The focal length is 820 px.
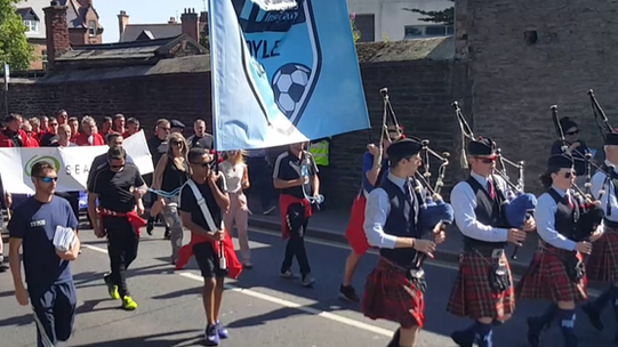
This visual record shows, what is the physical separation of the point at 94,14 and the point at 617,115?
70.3 metres

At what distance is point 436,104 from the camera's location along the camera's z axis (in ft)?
49.0

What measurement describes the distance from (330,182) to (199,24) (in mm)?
35607

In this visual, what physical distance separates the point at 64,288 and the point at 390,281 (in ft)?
8.45

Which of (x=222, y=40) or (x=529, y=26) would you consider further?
(x=529, y=26)

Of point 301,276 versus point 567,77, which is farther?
point 567,77

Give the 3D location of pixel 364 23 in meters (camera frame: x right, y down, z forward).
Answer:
(3.10, -8.36, 46.18)

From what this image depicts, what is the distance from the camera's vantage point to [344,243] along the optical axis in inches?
528

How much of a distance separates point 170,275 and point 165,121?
3269 mm

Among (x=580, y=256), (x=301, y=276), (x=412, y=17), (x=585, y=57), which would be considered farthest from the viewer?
(x=412, y=17)

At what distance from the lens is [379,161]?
8941 millimetres

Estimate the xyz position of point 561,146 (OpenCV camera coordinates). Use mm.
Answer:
(2477, -261, 8167)

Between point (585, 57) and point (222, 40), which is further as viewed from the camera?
point (585, 57)

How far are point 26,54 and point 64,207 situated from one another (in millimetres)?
42374

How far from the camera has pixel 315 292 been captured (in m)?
9.70

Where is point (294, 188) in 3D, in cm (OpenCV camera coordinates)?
(-19, 19, 1022)

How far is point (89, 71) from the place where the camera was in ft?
82.0

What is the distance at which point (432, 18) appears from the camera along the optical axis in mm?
31743

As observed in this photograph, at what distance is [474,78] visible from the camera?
564 inches

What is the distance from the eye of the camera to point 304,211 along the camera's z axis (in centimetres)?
1015

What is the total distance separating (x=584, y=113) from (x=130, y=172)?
24.1 ft

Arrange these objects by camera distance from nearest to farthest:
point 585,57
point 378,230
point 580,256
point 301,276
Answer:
point 378,230
point 580,256
point 301,276
point 585,57

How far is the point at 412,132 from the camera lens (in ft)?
50.2
